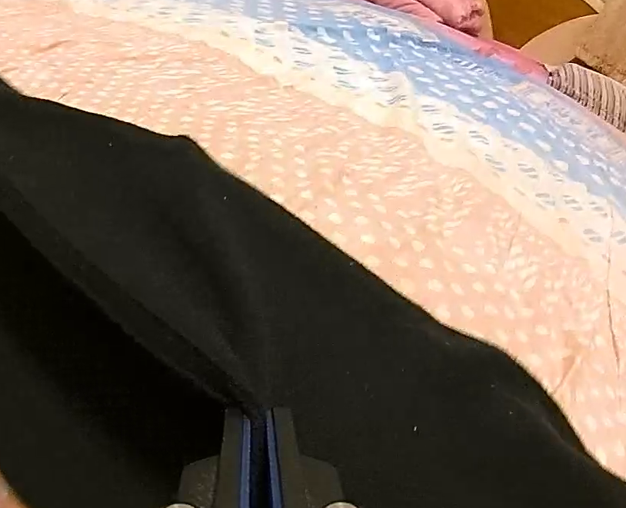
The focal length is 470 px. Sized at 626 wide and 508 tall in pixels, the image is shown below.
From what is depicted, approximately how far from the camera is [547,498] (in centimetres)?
15.1

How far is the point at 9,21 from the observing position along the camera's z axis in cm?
53.5

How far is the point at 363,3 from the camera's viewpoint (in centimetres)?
123.1

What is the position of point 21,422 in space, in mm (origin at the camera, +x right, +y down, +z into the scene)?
(-99, 57, 132)

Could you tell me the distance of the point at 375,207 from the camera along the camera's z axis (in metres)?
0.316

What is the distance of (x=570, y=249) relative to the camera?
0.395 metres

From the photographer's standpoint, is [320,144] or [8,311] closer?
[8,311]

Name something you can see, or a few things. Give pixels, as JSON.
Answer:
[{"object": "pants", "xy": [246, 261]}]

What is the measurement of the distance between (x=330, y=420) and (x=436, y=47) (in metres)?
1.042

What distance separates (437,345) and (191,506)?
0.151 meters

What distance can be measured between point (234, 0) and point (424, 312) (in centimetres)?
89.3

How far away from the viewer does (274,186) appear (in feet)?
0.980

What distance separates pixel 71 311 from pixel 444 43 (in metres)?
1.163

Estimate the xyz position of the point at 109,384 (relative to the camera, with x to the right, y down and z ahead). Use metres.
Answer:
(-0.070, 0.045, 0.148)

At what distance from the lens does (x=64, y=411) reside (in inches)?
5.43

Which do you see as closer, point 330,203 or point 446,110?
point 330,203

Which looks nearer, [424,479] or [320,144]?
[424,479]

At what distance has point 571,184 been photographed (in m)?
0.548
